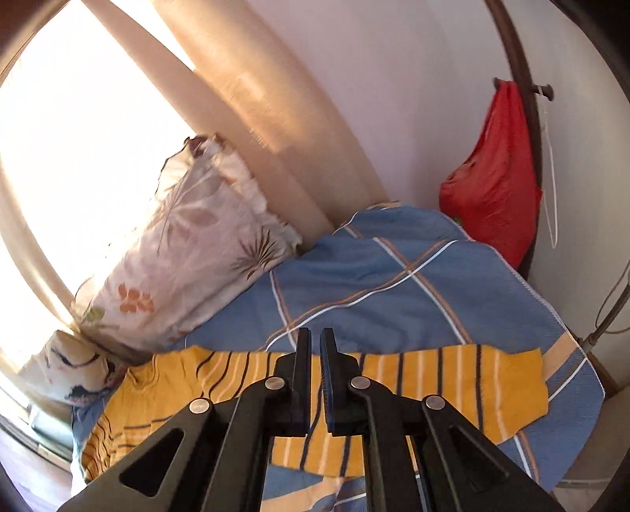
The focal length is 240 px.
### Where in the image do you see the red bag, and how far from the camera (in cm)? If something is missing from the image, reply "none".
(491, 177), 33 centimetres

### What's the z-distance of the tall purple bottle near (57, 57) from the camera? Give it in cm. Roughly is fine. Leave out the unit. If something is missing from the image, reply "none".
none

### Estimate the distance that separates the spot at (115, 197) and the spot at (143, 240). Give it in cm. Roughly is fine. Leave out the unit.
11

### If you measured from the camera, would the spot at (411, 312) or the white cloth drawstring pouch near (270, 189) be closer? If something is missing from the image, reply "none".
none

